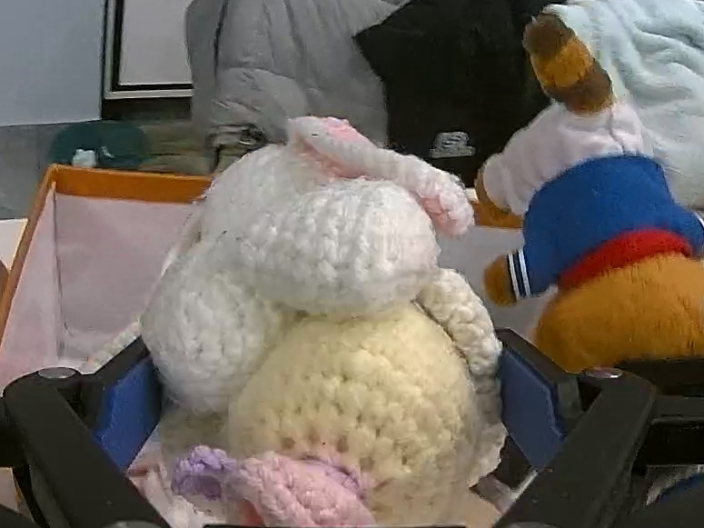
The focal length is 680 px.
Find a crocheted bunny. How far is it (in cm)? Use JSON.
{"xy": [312, 319], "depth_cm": 11.9}
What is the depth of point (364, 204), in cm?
11.8
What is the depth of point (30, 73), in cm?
168.1
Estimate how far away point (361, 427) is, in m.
0.106
